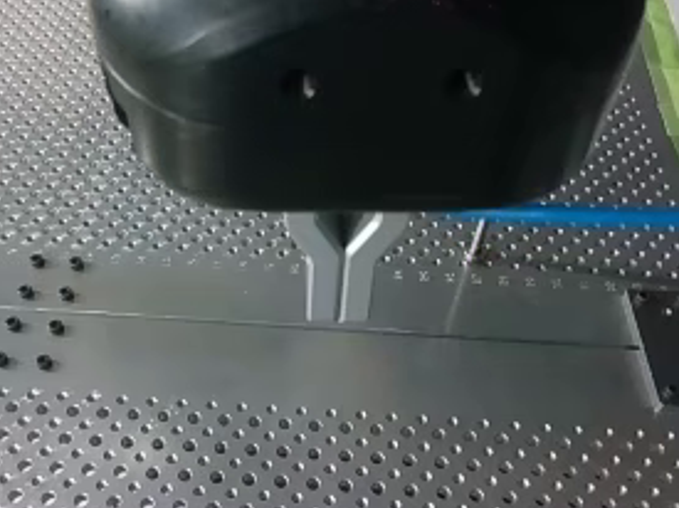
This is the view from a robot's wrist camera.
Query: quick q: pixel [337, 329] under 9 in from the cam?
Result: No.
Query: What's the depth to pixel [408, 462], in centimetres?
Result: Around 48 cm.
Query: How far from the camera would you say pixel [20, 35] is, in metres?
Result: Around 0.76 m.
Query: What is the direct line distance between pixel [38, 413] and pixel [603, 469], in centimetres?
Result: Around 36 cm.
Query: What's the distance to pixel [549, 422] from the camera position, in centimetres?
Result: Around 50 cm.
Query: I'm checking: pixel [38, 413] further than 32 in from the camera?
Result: No.
